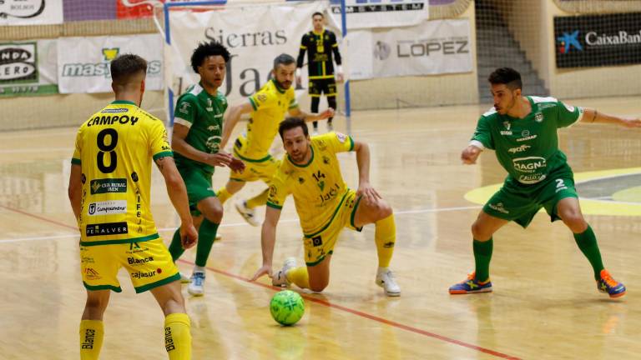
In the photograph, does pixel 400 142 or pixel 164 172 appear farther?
pixel 400 142

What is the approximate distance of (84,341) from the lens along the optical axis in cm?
818

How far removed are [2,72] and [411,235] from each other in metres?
27.9

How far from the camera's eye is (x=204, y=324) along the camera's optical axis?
1078 centimetres

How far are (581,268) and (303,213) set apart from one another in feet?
7.57

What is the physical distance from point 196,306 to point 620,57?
38422 mm

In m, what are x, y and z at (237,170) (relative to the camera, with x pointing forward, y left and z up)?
(11.98, 0.62, 0.07)

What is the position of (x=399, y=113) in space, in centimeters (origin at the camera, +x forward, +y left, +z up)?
(4379, -215, 181)

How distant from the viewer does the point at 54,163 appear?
28.5 metres

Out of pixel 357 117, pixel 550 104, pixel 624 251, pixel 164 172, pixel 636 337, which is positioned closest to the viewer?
pixel 164 172

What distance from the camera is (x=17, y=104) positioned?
42.1 m

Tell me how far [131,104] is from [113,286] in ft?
3.02

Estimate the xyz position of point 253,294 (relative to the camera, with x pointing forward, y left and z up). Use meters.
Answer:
(12.33, 0.52, -0.88)

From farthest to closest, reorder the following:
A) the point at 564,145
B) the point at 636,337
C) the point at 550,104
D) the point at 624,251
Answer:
the point at 564,145 → the point at 624,251 → the point at 550,104 → the point at 636,337

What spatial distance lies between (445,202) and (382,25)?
1095 inches

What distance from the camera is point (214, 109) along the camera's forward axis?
1299 centimetres

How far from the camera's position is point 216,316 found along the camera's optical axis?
11.2 m

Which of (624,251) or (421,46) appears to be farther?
(421,46)

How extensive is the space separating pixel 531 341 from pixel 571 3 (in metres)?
39.6

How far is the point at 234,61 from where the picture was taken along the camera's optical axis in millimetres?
40085

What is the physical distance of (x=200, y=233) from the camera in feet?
42.2

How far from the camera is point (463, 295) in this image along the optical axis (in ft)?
38.3

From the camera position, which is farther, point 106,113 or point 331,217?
point 331,217
